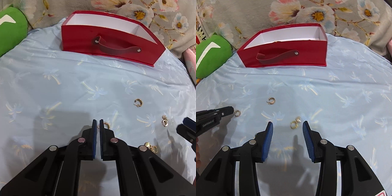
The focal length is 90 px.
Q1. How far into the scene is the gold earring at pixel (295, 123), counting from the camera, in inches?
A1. 7.0 inches

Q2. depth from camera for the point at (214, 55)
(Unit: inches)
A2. 15.5 inches

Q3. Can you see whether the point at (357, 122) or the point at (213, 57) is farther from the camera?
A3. The point at (213, 57)

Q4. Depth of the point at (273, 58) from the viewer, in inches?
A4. 10.5 inches

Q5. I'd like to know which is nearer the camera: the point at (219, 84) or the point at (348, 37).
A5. The point at (219, 84)

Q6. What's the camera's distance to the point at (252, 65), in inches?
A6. 13.4 inches

